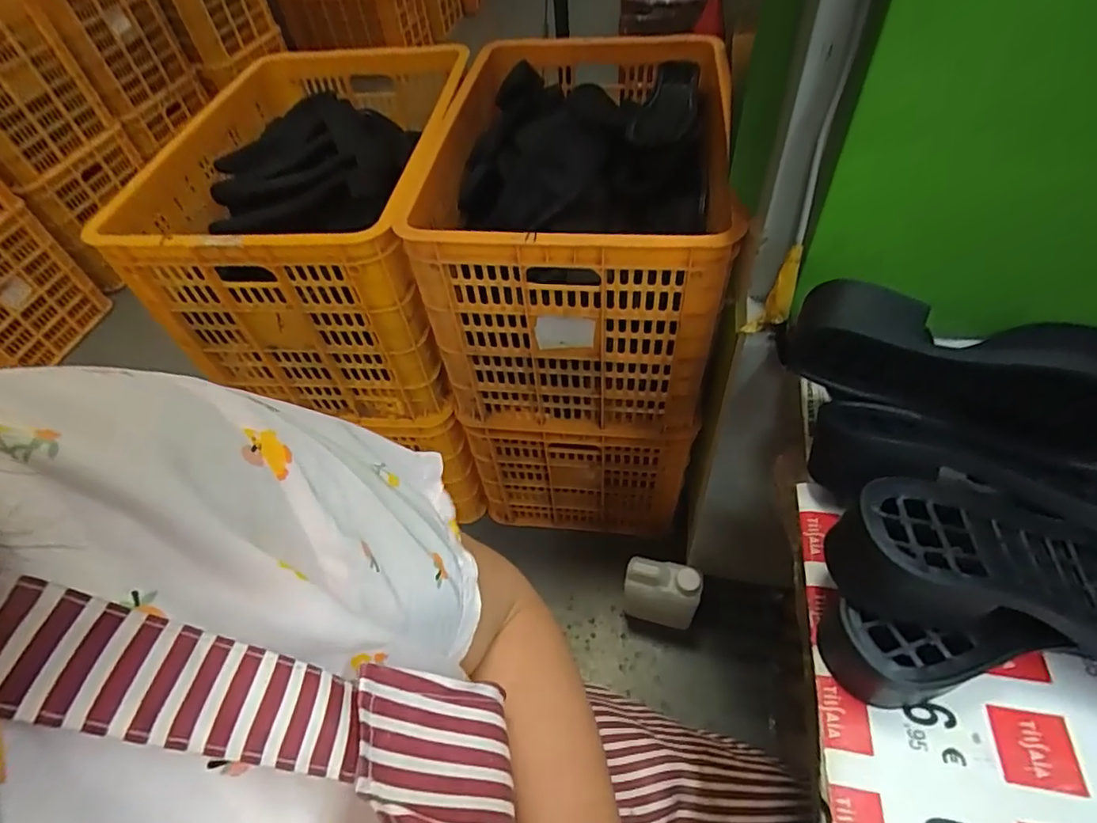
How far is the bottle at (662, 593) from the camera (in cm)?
103.0
